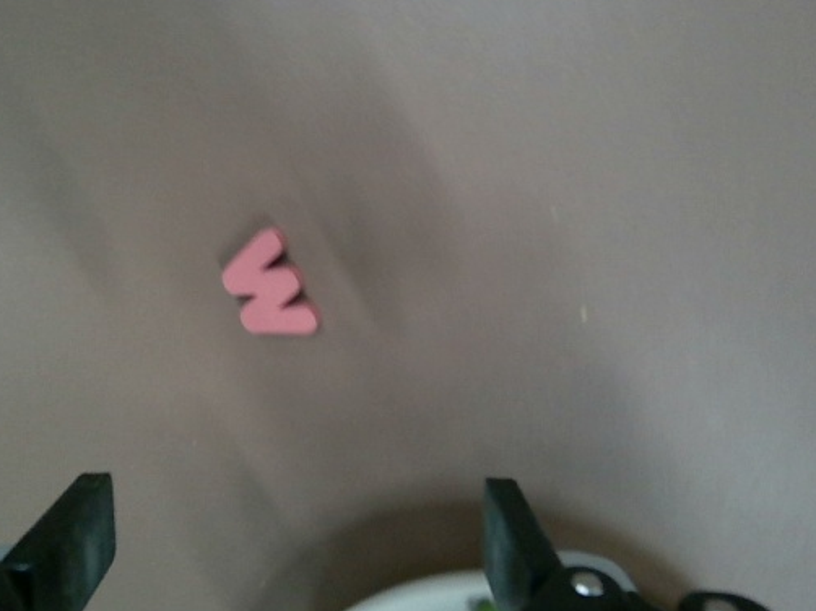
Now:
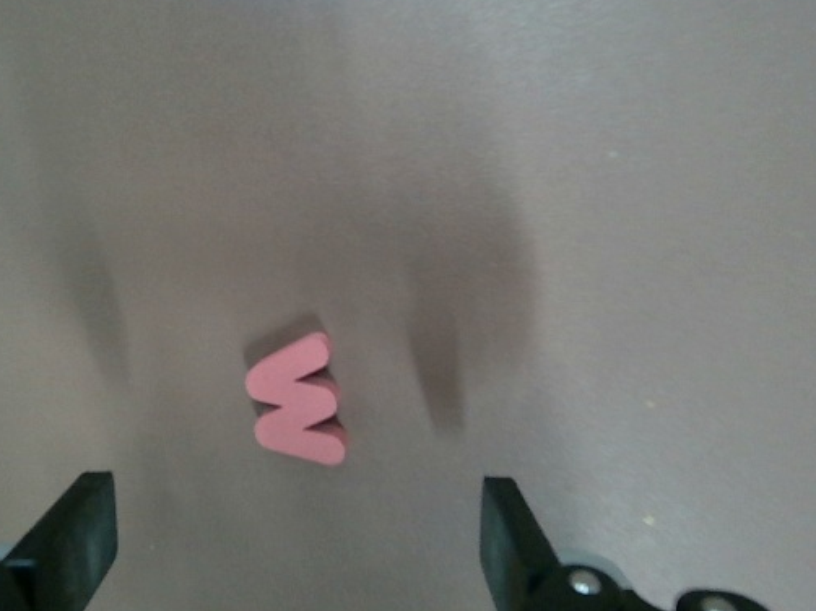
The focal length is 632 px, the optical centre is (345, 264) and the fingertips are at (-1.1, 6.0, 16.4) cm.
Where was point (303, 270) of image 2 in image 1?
[247, 180]
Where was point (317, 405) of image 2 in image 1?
[284, 287]
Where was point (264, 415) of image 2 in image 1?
[244, 305]
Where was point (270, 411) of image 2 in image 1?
[248, 302]
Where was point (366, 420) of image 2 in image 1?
[329, 292]
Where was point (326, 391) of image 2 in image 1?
[289, 274]
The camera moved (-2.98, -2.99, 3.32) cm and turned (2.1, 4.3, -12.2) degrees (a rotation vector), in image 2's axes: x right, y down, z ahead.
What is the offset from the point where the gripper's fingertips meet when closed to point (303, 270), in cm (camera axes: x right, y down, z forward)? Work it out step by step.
In image 1: (247, 180)
Lens distortion: small
Corrected for the turn = (247, 180) rotated by (-2.1, -4.3, 12.2) degrees = (217, 178)
Shift in y = 178 − 270 = -92 px
Pixels from centre = 178 − 264 = -86 px
Depth = (focal length × move down − pixels from centre × move ahead) / shift = (632 × (-2.99) − (-86) × 3.32) / (-92) = (-1889.68 − (-285.52)) / (-92) = -1604.16 / (-92) = 17.4 cm
Right of the camera = (x − centre x) × depth / focal length = (303 − 345) × 17.4 / 632 = -1.2 cm
Down from the camera = (y − centre y) × depth / focal length = (270 − 264) × 17.4 / 632 = 0.2 cm
Offset = (right, down, depth) − fingertips = (-1.2, 0.2, 17.4) − (-1.1, 6.0, 16.4) = (-0.1, -5.8, 1.0) cm
Between the fingers? no
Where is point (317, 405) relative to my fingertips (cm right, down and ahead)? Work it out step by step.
In image 1: (284, 287)
Lens distortion: small
Corrected for the turn = (284, 287) rotated by (-2.1, -4.3, 12.2) degrees = (230, 292)
Shift in y = 292 − 405 = -113 px
Pixels from centre = 292 − 264 = 28 px
Depth = (focal length × move down − pixels from centre × move ahead) / shift = (632 × (-2.99) − 28 × 3.32) / (-113) = (-1889.68 − 92.96) / (-113) = -1982.64 / (-113) = 17.5 cm
Right of the camera = (x − centre x) × depth / focal length = (317 − 345) × 17.5 / 632 = -0.8 cm
Down from the camera = (y − centre y) × depth / focal length = (405 − 264) × 17.5 / 632 = 3.9 cm
Offset = (right, down, depth) − fingertips = (-0.8, 3.9, 17.5) − (-1.1, 6.0, 16.4) = (0.3, -2.1, 1.1) cm
Between the fingers? no
